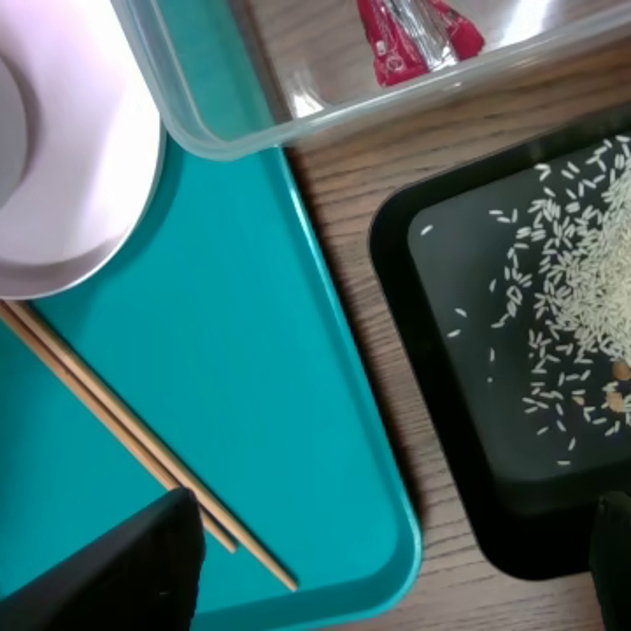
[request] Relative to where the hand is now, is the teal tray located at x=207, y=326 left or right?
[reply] Left.
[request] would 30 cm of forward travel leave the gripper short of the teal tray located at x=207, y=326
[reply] No.
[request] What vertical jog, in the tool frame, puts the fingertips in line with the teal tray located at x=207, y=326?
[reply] 6.2 cm down.
